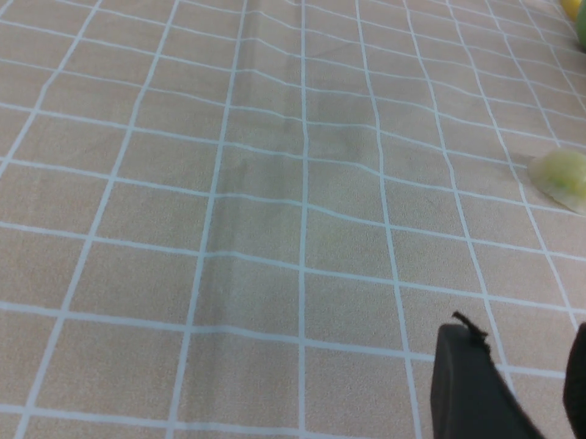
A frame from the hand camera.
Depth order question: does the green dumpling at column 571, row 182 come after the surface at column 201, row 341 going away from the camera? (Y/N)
Y
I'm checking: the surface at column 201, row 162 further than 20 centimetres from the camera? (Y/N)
Y
